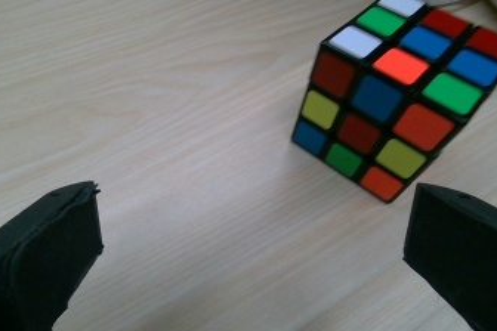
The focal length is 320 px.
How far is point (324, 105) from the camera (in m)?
0.134
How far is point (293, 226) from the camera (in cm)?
14.1
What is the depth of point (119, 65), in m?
0.191
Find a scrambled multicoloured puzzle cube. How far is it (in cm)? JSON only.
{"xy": [411, 65], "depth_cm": 11.1}
